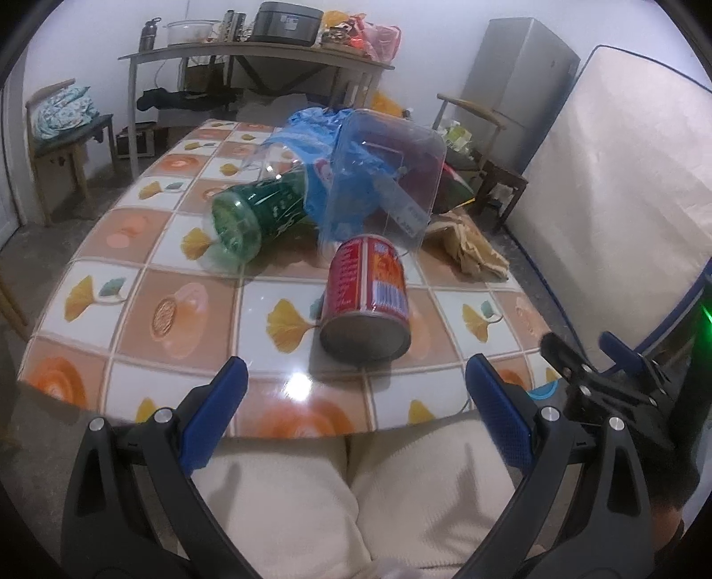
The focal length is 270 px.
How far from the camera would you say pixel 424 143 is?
249mm

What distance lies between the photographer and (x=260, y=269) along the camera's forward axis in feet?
0.823

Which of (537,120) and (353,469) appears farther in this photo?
(537,120)

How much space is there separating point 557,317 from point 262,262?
1558mm

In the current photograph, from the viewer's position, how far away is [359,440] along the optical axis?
0.223 m

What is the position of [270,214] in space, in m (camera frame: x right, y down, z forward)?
(-0.079, -0.062, 0.230)

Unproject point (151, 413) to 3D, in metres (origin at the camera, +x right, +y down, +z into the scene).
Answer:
(-0.137, 0.086, 0.127)

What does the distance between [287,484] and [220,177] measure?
39.5cm

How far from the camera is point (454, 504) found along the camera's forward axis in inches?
6.24

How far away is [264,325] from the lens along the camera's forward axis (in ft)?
0.691

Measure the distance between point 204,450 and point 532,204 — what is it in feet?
6.703

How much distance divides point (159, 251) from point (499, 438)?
299 mm

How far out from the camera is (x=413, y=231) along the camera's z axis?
33.3 centimetres

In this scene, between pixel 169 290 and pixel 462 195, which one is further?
pixel 462 195

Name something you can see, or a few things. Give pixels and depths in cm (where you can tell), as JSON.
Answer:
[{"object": "red tin can", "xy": [367, 299], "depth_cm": 17.3}, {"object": "blue plastic bag", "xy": [321, 147], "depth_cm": 22.9}, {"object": "clear plastic box", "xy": [392, 178]}, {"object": "green plastic bottle", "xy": [258, 214], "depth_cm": 21.8}, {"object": "tiled tablecloth", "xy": [178, 307], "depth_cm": 19.1}]

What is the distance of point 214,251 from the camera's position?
9.75 inches

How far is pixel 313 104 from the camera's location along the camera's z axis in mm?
1351

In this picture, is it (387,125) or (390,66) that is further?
(390,66)
